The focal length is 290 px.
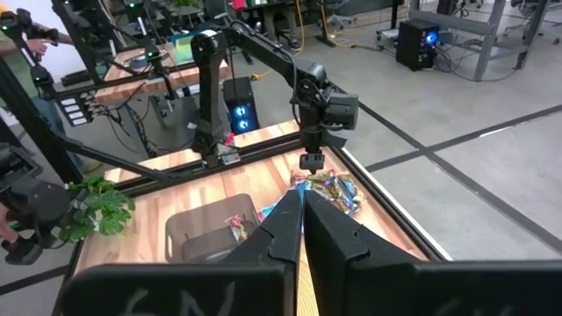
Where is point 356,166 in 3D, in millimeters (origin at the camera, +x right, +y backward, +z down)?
(217, -806, 29)

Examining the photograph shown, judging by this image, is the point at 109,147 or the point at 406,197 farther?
the point at 109,147

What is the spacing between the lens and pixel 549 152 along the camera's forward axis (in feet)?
6.572

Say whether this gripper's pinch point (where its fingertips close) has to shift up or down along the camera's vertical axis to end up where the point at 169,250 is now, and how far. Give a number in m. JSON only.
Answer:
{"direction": "down", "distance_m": 0.176}

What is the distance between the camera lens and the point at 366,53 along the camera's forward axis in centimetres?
416.1

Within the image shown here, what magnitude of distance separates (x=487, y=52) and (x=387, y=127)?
4.667 ft

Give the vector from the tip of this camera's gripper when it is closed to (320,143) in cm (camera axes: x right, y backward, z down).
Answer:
(9.0, -57.8, -4.9)

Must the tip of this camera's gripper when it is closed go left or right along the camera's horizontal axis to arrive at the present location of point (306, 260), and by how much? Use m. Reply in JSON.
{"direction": "right", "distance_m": 0.047}

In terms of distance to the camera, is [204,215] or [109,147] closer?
[204,215]

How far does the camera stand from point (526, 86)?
279.6 cm

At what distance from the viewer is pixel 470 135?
7.478ft

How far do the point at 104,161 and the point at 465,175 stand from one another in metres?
2.087

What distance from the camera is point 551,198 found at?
1.677 meters

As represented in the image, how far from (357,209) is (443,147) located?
187.5cm

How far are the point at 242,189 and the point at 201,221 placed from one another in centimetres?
16.9

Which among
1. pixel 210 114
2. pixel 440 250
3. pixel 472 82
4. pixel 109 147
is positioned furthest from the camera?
pixel 472 82

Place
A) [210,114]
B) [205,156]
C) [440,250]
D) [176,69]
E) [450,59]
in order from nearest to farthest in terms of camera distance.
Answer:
[440,250]
[210,114]
[205,156]
[176,69]
[450,59]

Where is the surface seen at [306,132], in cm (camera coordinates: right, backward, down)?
(6.3, -67.2, -5.6)

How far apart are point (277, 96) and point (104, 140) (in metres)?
1.844

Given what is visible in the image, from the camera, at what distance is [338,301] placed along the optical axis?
2.66 inches

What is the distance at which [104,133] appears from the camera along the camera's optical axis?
9.095 ft

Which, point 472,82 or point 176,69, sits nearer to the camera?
point 176,69

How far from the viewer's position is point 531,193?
67.92 inches

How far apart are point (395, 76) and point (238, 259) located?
12.176ft

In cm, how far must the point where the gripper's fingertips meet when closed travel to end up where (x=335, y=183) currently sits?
65.6

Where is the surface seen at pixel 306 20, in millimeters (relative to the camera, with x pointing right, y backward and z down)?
(496, -5213, -2477)

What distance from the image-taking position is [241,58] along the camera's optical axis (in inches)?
187.04
